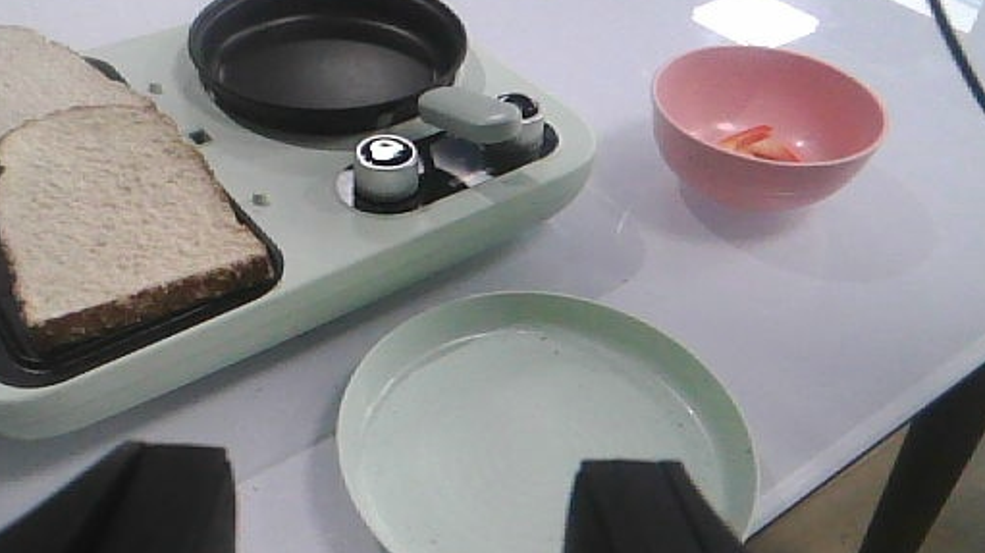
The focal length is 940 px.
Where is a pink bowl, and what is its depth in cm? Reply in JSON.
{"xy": [719, 91], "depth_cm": 61.9}
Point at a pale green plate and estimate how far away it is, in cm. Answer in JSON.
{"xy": [475, 409], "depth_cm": 45.5}
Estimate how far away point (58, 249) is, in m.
0.427
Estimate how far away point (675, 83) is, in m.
0.596
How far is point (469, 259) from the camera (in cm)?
54.1
